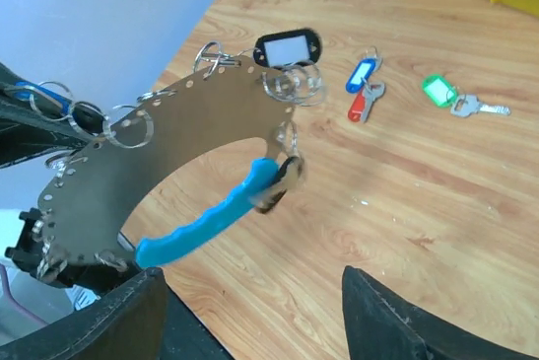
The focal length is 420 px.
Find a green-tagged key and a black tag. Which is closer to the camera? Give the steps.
Green-tagged key: pixel (437, 90), depth ≈ 43.5 cm
Black tag: pixel (285, 48), depth ≈ 23.5 cm
Compare the depths: 23.5 < 43.5
Closer: black tag
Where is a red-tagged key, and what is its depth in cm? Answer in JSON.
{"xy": [358, 105], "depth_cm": 48.7}
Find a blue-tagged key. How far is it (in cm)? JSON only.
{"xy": [364, 72], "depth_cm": 50.0}
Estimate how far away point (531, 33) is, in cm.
40.5
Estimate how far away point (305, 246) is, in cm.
45.3
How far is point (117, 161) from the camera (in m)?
0.224
